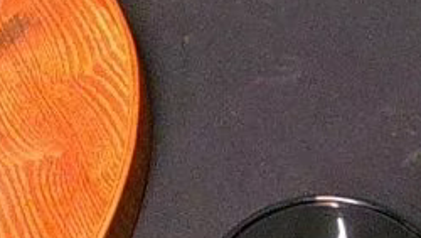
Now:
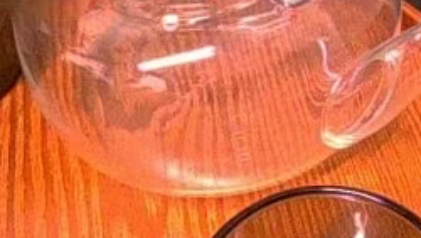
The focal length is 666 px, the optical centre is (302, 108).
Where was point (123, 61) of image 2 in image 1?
out of view
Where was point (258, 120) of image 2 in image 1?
out of view
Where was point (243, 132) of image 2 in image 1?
out of view
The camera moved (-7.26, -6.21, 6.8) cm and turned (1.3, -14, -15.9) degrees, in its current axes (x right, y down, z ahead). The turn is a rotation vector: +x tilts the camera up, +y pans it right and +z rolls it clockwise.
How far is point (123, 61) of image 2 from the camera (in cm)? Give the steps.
Same point in image 1: out of view, so can't triangulate
Depth ≈ 20.6 cm
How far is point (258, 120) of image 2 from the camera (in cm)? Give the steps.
Same point in image 1: out of view, so can't triangulate
Depth ≈ 21.3 cm
